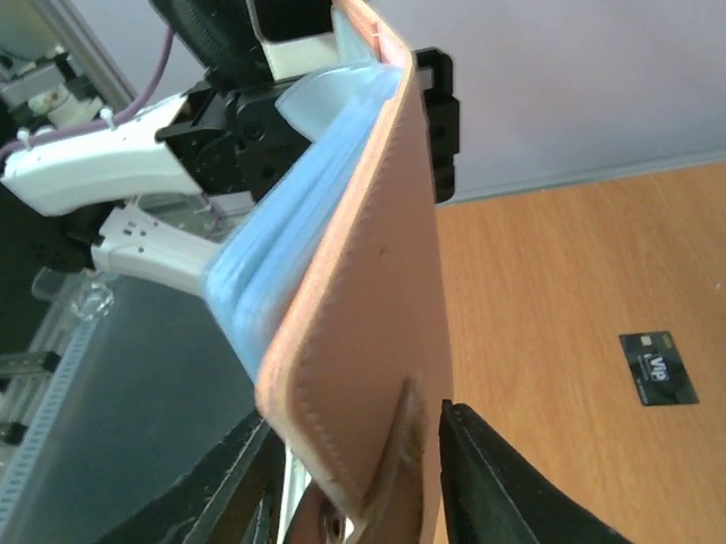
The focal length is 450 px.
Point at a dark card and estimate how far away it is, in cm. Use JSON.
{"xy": [658, 366], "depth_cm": 47.9}
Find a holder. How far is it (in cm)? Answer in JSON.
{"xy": [380, 261], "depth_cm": 7.7}
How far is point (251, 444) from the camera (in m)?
0.071
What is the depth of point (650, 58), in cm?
57.4
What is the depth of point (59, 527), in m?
0.549
